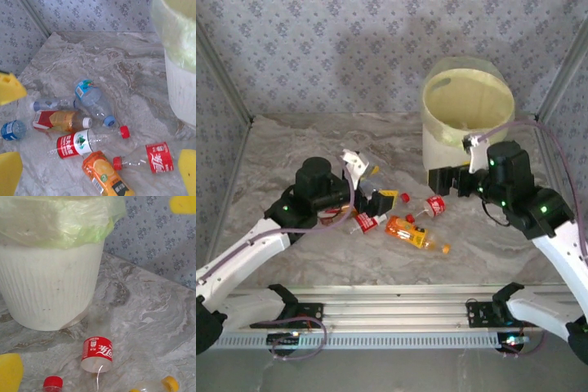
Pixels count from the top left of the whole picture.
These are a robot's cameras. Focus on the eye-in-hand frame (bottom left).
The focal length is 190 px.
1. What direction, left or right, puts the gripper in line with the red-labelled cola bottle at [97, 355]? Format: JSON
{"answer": "left"}
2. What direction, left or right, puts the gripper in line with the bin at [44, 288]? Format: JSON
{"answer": "left"}
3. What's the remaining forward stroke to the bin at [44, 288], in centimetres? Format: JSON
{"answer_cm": 24.6}
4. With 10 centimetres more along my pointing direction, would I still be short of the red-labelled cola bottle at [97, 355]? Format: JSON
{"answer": true}
